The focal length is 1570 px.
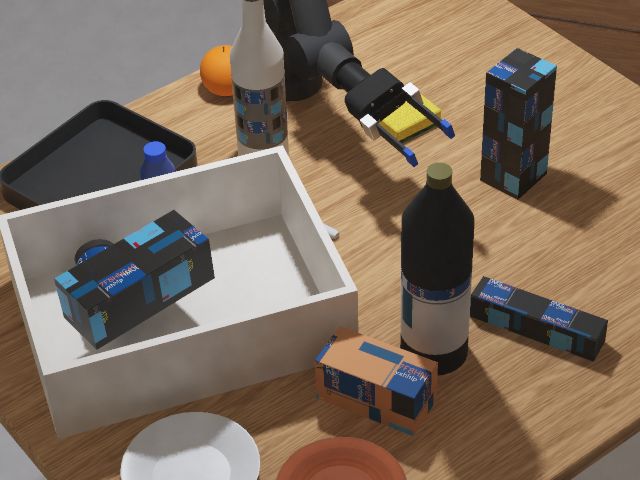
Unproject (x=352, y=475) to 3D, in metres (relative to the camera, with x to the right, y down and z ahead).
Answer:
(0.039, 0.285, 1.904)

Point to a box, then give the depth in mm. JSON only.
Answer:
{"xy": [376, 380], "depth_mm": 1923}

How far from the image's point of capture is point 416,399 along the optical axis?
1.91 m

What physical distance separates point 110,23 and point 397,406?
2.49m

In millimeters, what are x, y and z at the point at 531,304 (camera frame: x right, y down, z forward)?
(275, 84, 2050)

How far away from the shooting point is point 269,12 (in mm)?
2343

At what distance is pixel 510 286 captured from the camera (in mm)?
2074

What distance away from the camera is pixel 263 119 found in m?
2.25

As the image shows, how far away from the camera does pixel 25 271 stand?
2153 millimetres

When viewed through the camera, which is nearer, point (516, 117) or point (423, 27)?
point (516, 117)

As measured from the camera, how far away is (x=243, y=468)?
6.257 feet

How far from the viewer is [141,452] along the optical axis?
1927 millimetres

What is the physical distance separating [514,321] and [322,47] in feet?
1.62

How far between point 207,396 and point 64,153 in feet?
1.76

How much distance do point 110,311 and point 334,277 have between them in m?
0.29

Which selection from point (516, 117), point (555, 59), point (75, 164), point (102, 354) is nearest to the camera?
point (102, 354)

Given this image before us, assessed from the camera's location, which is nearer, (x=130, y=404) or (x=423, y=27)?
(x=130, y=404)

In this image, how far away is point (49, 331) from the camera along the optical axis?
6.869 feet
